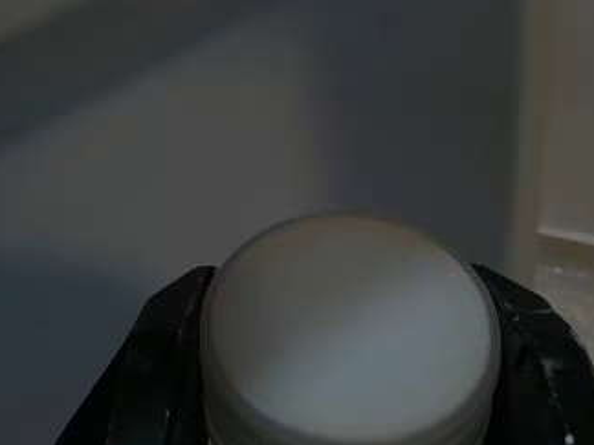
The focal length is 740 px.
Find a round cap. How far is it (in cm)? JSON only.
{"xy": [351, 350], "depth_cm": 8.4}
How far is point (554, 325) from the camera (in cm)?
8.5
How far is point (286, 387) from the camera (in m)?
0.080
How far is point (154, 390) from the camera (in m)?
0.077
